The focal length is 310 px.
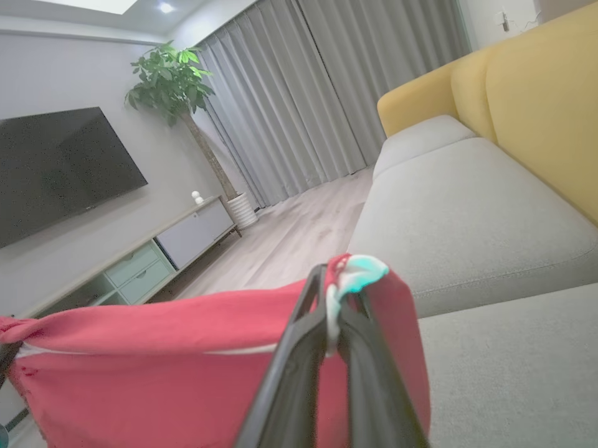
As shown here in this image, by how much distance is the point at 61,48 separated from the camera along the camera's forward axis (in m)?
2.669

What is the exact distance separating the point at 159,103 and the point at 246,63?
3.600 feet

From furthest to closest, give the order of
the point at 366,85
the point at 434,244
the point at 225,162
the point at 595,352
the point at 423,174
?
the point at 225,162
the point at 366,85
the point at 423,174
the point at 434,244
the point at 595,352

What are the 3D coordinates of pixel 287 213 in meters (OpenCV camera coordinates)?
(-0.118, -0.105, 3.358)

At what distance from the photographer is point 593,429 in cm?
21.7

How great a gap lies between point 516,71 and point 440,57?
2634mm

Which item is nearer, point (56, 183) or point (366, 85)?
point (56, 183)

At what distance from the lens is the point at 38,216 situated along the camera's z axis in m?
2.084

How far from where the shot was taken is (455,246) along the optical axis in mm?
615

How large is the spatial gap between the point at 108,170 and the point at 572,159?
290.4 centimetres

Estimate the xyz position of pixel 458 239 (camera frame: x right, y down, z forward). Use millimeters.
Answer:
(343, 33, 628)

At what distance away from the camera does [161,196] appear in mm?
3032

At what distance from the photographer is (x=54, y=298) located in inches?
74.52

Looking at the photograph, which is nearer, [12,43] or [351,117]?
[12,43]

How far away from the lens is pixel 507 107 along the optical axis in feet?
3.303

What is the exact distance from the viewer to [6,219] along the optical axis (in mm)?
1939

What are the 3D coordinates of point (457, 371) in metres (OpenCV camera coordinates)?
(0.187, 0.175, 0.333)

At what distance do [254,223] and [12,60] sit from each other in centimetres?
230.6

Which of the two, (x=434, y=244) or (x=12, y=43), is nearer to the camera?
(x=434, y=244)

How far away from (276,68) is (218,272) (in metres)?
2.394

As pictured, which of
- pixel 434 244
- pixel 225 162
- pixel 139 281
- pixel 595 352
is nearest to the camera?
pixel 595 352

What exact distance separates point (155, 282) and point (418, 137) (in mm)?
2077

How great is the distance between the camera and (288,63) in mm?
3527
